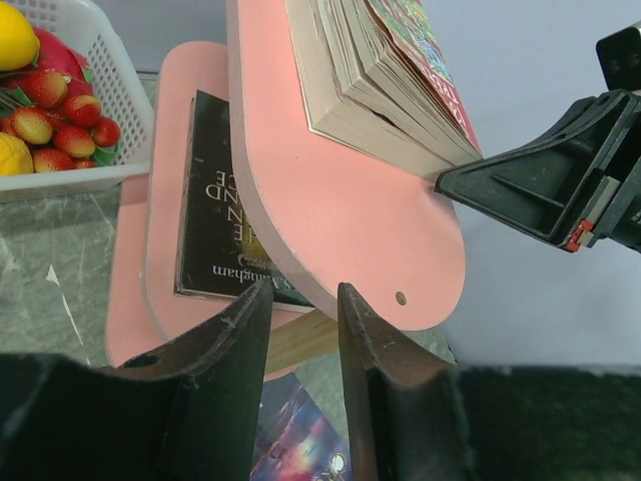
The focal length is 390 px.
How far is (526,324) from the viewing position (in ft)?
2.379

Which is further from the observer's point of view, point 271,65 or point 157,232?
point 157,232

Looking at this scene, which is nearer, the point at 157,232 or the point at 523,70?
the point at 157,232

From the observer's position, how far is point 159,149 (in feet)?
1.190

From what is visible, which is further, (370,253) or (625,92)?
(625,92)

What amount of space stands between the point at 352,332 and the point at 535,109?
69.1 cm

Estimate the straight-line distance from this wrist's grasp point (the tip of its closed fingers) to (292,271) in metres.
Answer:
0.034

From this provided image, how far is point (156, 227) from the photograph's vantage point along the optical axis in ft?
1.075

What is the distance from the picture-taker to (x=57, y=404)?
0.035m

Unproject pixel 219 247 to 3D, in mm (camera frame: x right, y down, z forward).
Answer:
(-85, 3, 335)

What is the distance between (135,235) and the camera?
0.486 metres

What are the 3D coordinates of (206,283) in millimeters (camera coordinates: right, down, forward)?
(-90, 32, 314)

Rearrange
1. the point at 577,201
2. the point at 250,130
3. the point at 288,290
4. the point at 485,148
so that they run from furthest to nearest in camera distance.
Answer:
the point at 485,148
the point at 288,290
the point at 577,201
the point at 250,130

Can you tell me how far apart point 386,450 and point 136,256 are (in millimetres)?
476

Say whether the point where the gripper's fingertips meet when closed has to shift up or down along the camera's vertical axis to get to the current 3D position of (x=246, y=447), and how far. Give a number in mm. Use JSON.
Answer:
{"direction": "down", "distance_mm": 38}

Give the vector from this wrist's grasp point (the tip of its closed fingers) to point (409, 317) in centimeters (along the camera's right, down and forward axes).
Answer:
(5.4, 2.2, 5.8)

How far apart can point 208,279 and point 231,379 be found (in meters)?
0.240

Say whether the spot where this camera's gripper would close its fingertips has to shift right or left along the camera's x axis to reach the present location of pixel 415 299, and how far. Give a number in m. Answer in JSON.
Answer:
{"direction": "right", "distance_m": 0.059}

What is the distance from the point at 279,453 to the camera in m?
0.485

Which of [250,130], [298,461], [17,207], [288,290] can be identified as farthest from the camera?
[298,461]

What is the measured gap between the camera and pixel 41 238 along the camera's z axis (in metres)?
0.447

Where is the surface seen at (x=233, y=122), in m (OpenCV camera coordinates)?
(-0.044, -0.062, 0.203)

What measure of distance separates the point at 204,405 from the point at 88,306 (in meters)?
0.453

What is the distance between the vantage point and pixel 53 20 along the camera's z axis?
491 millimetres

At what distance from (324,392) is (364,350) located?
1.770ft

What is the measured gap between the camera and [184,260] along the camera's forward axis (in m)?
0.313

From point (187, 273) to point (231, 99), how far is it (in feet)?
0.496
